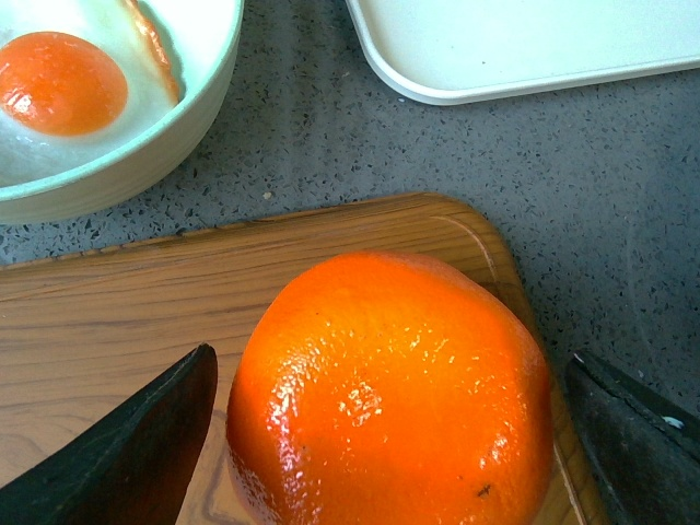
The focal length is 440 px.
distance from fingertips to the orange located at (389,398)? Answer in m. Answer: 0.025
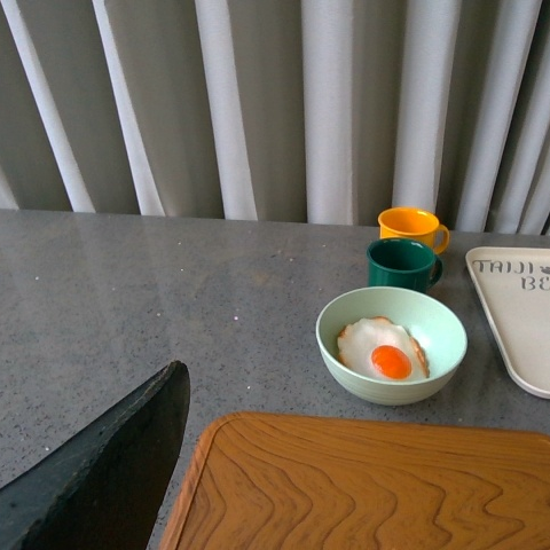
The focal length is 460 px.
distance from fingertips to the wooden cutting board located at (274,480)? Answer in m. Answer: 0.251
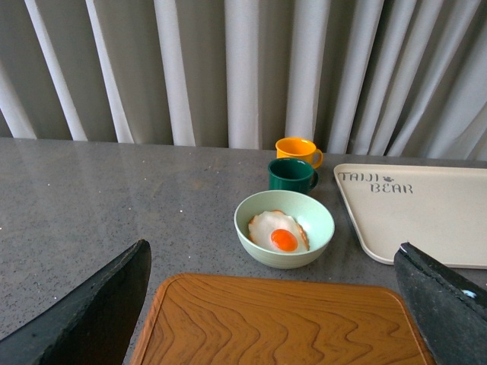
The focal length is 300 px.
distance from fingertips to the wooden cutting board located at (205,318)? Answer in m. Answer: 0.251
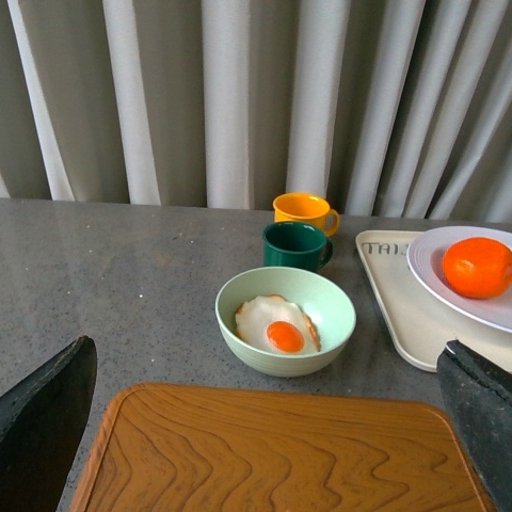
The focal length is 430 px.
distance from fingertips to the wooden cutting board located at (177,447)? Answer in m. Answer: 0.251
